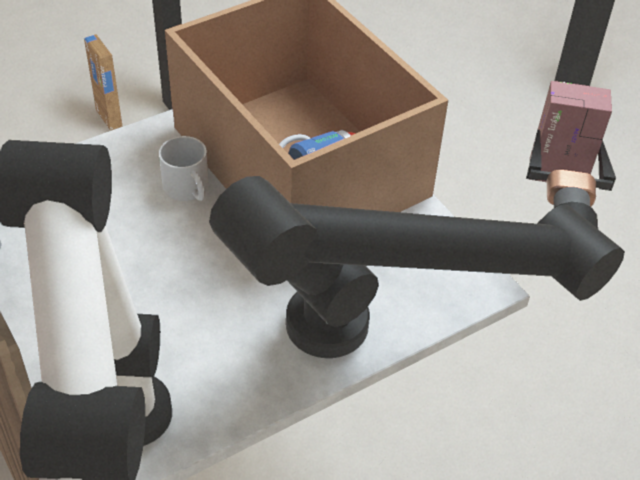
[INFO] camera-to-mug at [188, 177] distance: 171 centimetres
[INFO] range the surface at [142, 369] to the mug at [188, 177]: 50 centimetres
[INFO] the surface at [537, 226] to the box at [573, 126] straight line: 27 centimetres
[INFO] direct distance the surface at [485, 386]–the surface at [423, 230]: 123 centimetres
